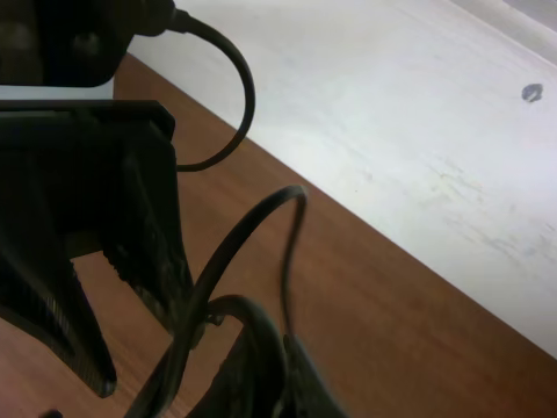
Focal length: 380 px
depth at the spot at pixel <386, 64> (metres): 0.423
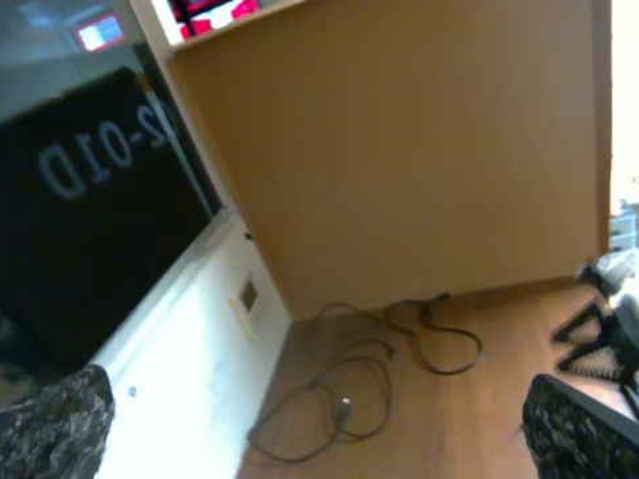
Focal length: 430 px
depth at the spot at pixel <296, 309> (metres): 1.283
